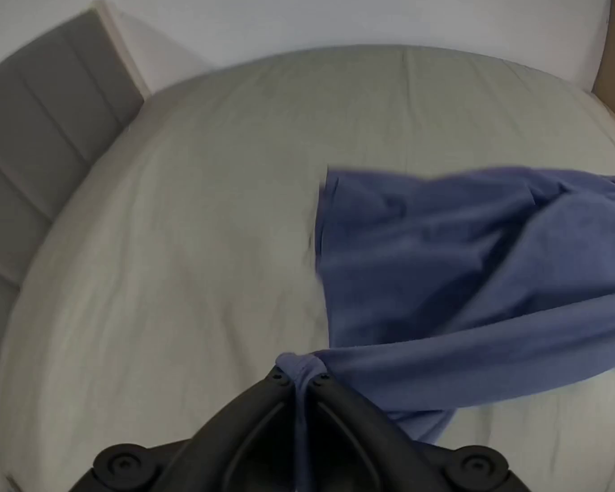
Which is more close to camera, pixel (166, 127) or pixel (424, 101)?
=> Out of pixel (166, 127) and pixel (424, 101), closest to the camera is pixel (424, 101).
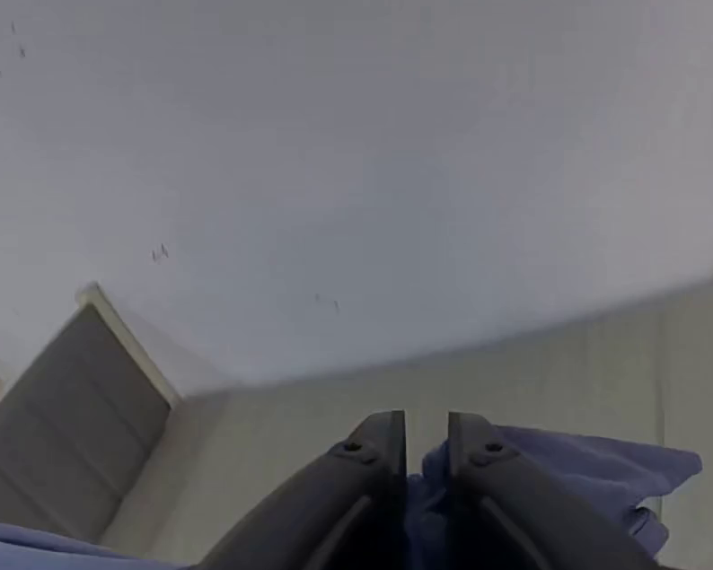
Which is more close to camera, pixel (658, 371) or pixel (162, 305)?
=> Out of pixel (658, 371) and pixel (162, 305), closest to the camera is pixel (658, 371).
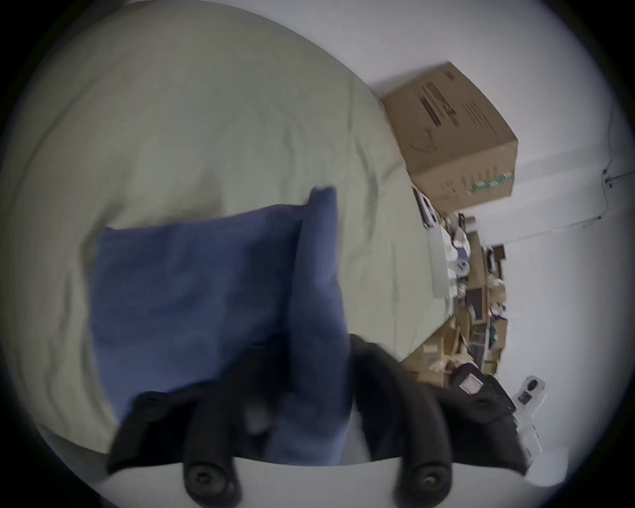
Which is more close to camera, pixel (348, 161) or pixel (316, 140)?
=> Out of pixel (348, 161) and pixel (316, 140), closest to the camera is pixel (316, 140).
